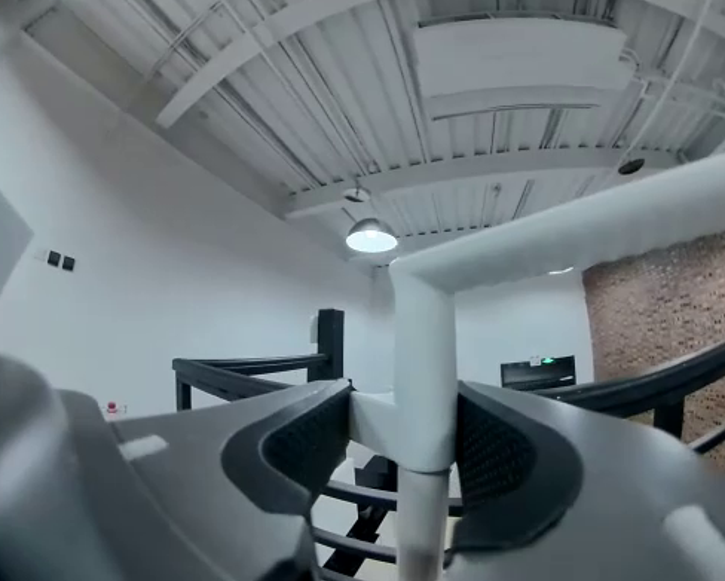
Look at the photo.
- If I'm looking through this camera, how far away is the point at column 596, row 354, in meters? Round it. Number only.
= 3.57
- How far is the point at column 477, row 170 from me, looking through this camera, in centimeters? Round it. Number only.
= 201
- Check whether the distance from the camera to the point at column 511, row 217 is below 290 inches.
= yep
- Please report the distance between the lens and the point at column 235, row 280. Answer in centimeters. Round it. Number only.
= 241
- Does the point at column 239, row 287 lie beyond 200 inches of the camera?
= nope
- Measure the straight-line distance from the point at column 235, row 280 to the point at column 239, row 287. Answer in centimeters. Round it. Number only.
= 10
